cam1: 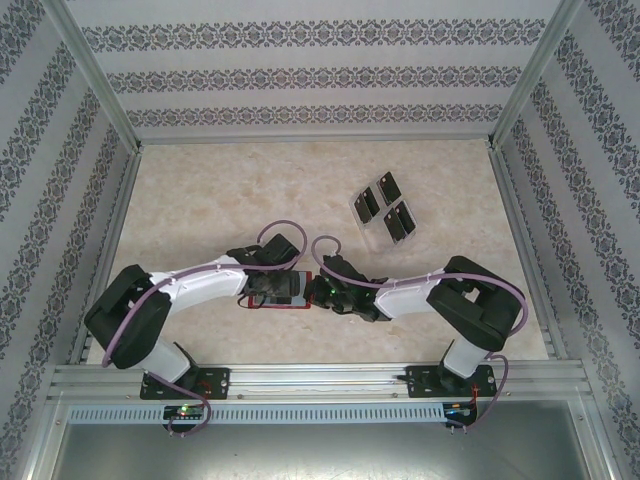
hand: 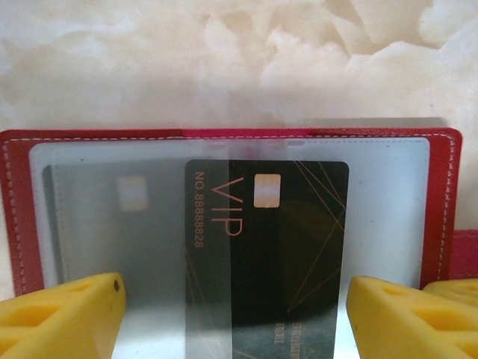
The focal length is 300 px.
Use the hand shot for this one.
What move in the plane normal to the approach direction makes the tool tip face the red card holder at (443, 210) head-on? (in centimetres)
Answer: 7.8 cm right and 1.4 cm up
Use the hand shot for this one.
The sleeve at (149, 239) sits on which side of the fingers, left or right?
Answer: left
